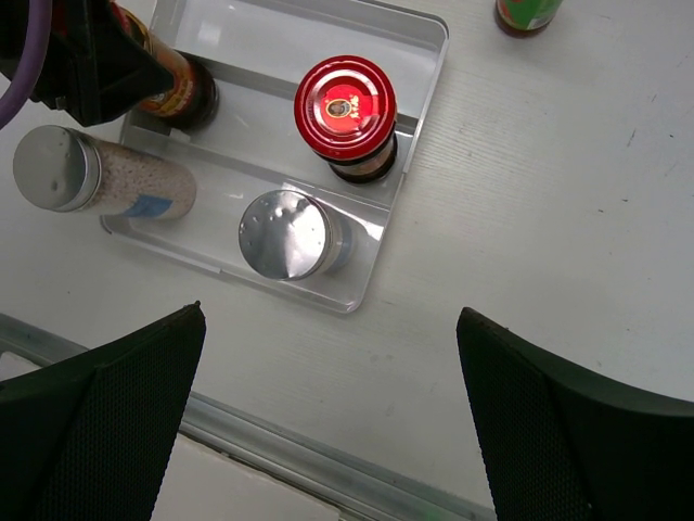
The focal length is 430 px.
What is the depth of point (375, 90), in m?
0.265
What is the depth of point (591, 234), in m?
0.383
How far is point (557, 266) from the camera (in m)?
0.388
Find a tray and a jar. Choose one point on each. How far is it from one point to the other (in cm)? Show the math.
Tray: pixel (258, 46), depth ≈ 41.3 cm
Jar: pixel (68, 170), depth ≈ 28.2 cm
Gap across the image ≈ 18.2 cm
Depth gap = 41.3 - 28.2 = 13.1 cm
Distance = √(gap across the image² + depth gap²) = √(18.2² + 13.1²) = 22.4 cm
